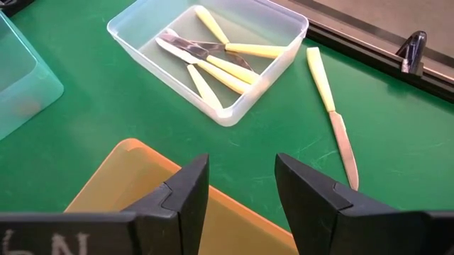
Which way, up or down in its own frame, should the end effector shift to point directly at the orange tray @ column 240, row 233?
Down

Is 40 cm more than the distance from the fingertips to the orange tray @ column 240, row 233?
Yes

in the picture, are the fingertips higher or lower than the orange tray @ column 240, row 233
Higher

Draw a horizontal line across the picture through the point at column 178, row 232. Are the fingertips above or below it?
Above

